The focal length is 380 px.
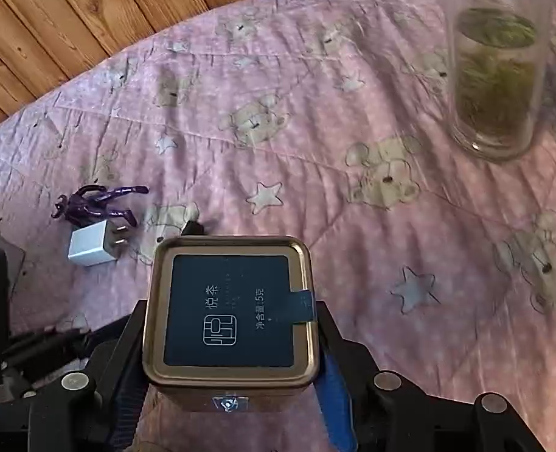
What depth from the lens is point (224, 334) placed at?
9.7cm

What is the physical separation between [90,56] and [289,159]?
0.437 m

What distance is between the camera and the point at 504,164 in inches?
8.81

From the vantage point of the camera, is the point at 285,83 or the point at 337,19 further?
the point at 337,19

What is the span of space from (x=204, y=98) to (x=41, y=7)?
1.126 ft

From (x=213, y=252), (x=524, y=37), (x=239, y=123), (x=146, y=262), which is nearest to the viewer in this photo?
(x=213, y=252)

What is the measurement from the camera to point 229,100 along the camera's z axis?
34.7 cm

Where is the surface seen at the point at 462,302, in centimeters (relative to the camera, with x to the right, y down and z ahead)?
(10.6, 4.3, 19.3)

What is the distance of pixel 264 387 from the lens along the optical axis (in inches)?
3.57

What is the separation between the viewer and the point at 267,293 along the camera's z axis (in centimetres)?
10.6

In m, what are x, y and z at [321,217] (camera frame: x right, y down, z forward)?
(0.029, -0.006, 0.251)

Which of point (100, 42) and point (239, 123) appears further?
point (100, 42)

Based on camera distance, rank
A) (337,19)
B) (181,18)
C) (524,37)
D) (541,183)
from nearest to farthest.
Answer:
(524,37), (541,183), (337,19), (181,18)

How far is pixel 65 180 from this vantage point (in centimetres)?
37.5

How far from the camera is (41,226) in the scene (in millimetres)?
349

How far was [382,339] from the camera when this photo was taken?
7.79 inches

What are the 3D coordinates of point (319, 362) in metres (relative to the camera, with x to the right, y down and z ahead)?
(0.012, 0.036, 0.095)

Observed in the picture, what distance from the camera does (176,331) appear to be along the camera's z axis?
3.81 inches

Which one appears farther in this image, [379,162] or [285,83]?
[285,83]

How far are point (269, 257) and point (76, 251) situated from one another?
0.238m

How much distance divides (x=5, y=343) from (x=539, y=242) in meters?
0.278

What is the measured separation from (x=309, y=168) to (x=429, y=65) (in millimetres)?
151

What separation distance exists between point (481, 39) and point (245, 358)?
21.5 centimetres
